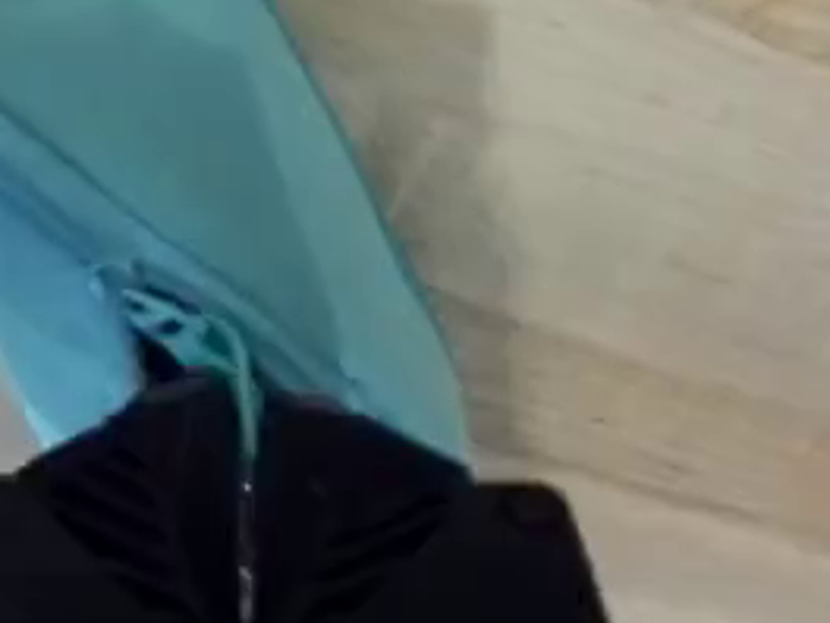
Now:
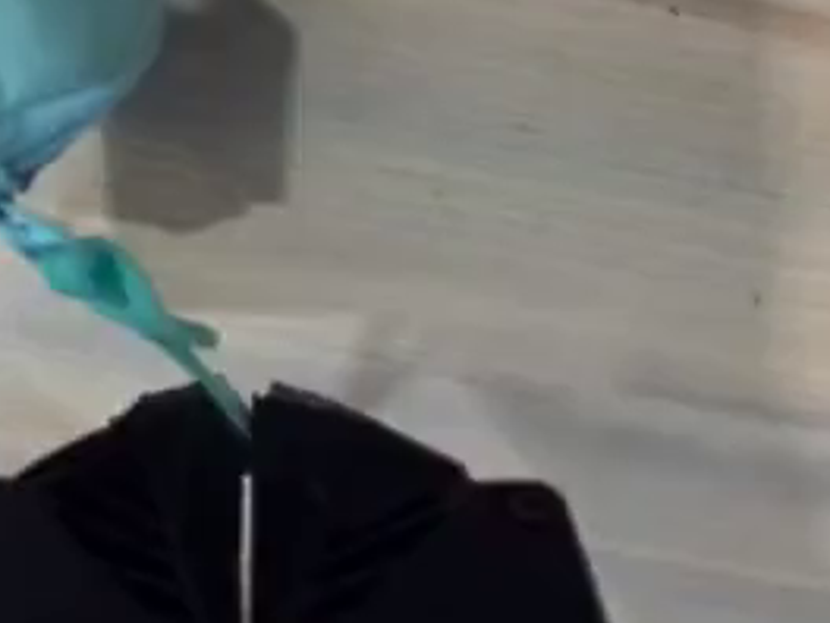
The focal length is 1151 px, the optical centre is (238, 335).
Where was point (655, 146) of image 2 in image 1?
[652, 573]
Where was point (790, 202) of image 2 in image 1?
[722, 604]
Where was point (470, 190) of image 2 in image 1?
hidden
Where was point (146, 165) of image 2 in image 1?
hidden
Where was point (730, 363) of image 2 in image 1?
out of view
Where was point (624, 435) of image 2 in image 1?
out of view
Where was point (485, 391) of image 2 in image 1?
out of view
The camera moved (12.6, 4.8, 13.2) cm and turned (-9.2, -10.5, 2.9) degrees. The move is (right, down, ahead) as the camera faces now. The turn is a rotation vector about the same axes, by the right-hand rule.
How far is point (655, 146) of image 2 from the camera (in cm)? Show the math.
Match in image 1: (652, 573)
Lens distortion: small
Corrected for the turn = (652, 573) rotated by (9.2, 10.5, -2.9) degrees = (907, 369)
Disparity in x = 907 - 655 = 252 px
Pixels from centre = 907 - 238 = 669 px
Depth = (focal length * move right - pixels from centre * move ahead) / disparity = (1151 * 12.6 - 669 * 13.2) / 252 = (14502.6 - 8830.8) / 252 = 5671.8 / 252 = 22.5 cm
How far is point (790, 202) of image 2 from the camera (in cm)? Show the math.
Match in image 1: (722, 604)
Lens distortion: small
Corrected for the turn = (722, 604) rotated by (9.2, 10.5, -2.9) degrees = (988, 399)
Disparity in x = 988 - 790 = 198 px
Pixels from centre = 988 - 238 = 750 px
Depth = (focal length * move right - pixels from centre * move ahead) / disparity = (1151 * 12.6 - 750 * 13.2) / 198 = (14502.6 - 9900) / 198 = 4602.6 / 198 = 23.2 cm
